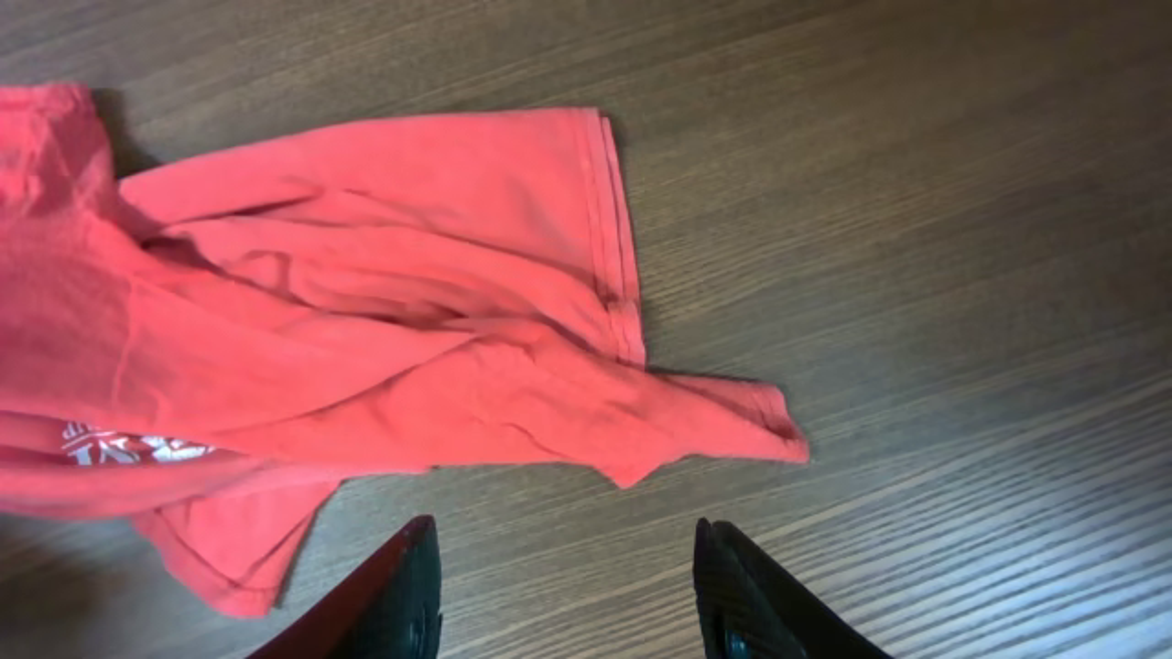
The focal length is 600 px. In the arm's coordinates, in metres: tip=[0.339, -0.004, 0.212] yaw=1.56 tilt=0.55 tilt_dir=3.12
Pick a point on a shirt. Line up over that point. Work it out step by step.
Shirt: pixel (367, 313)
Spot straight below the gripper: (579, 447)
Offset right in the picture ≈ -0.116 m
Offset up in the picture ≈ 0.070 m
Picture right, in the arm's axes = (cos(yaw), sin(yaw)) = (cos(1.56), sin(1.56)) = (0.011, 1.000)
Picture up, in the arm's axes = (-sin(yaw), cos(yaw)) = (-1.000, 0.011)
Move = offset right × picture right + offset up × picture up = -0.116 × (0.011, 1.000) + 0.070 × (-1.000, 0.011) = (-0.071, -0.115) m
Target = tip + move = (0.339, -0.004) + (-0.071, -0.115) = (0.268, -0.119) m
Length of the move = √((-0.071)² + (-0.115)²) = 0.135 m
Lined up before moving (within 0.02 m)? 0.135 ≥ 0.02, so no
